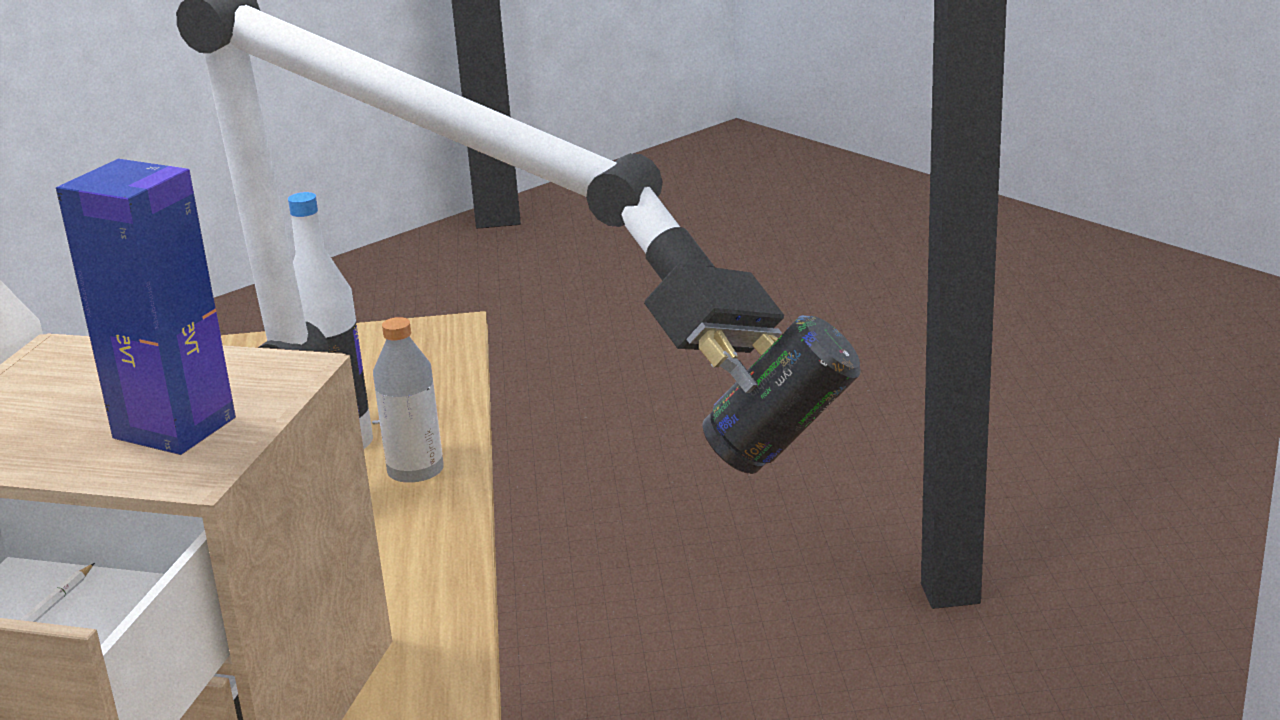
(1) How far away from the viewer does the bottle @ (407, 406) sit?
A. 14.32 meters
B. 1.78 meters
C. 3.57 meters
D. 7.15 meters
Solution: B
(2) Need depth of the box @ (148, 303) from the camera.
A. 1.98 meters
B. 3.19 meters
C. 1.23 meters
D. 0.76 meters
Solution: C
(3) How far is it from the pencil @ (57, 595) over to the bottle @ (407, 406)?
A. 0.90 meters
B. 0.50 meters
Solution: B
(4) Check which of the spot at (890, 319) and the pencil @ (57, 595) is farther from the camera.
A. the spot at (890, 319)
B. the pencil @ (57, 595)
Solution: A
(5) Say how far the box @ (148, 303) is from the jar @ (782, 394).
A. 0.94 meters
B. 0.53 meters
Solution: B
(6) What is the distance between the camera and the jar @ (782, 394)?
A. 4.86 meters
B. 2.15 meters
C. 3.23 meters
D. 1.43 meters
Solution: D
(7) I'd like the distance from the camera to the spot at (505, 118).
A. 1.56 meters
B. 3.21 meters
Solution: A
